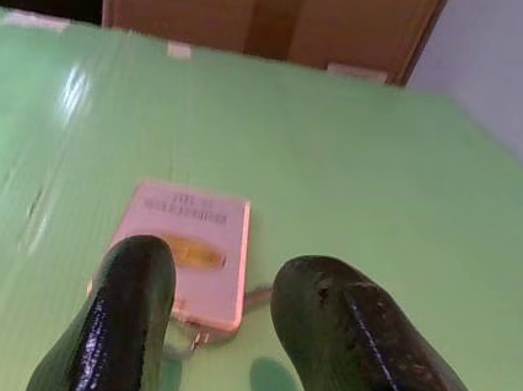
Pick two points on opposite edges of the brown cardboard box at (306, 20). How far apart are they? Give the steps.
True size ≈ 35.4 cm
Edge pixels: (103, 20), (433, 20)
Apparent size = 433 - 103 = 330 px
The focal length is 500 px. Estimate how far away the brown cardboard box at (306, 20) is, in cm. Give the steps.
Distance from the camera = focal length · true size / apparent size = 500 · 35.4 / 330 = 53.6 cm
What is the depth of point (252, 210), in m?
0.253
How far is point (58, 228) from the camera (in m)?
0.208
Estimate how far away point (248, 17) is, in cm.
51.9
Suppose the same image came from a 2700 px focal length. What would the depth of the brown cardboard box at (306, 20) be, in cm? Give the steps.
Distance from the camera = focal length · true size / apparent size = 2700 · 35.4 / 330 = 289.6 cm
